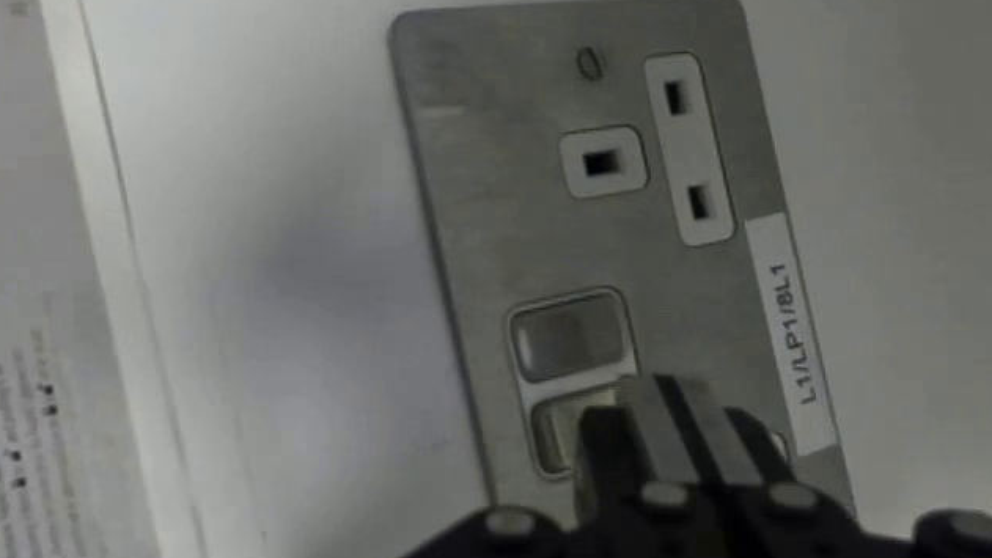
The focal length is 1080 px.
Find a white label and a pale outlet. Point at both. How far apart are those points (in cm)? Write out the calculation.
White label: at (780, 288), depth ≈ 23.1 cm
Pale outlet: at (690, 154), depth ≈ 22.5 cm
Offset across the image ≈ 3.5 cm
Depth offset = 23.1 - 22.5 = 0.6 cm
Total distance = √(offset across the image² + depth offset²) = √(3.5² + 0.6²) = 3.6 cm
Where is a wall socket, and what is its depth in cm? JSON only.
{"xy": [577, 102], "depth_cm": 21.3}
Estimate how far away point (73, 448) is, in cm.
16.4
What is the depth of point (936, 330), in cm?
25.1
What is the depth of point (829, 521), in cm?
12.3
